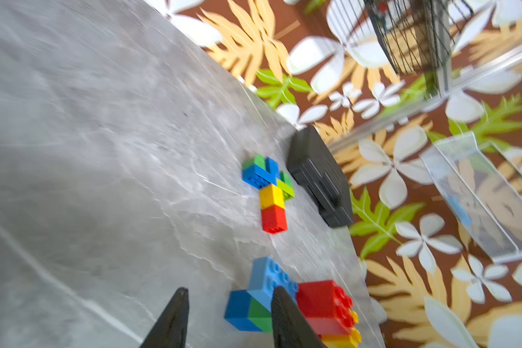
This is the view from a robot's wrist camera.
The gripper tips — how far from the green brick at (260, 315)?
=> 16.3 centimeters
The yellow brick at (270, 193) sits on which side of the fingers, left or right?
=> right
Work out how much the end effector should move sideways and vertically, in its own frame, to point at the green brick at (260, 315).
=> right 3.3 centimeters and down 13.8 centimeters
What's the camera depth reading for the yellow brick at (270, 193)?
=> 39.4 centimeters
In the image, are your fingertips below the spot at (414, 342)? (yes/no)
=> no
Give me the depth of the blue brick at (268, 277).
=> 19.4 centimeters
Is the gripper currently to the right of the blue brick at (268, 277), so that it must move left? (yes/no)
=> no
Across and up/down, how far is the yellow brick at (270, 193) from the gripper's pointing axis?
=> right 7.5 centimeters and down 11.2 centimeters
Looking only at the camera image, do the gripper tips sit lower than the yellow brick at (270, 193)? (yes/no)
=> yes
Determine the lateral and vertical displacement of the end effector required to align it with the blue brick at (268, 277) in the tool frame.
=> right 3.5 centimeters and down 7.4 centimeters
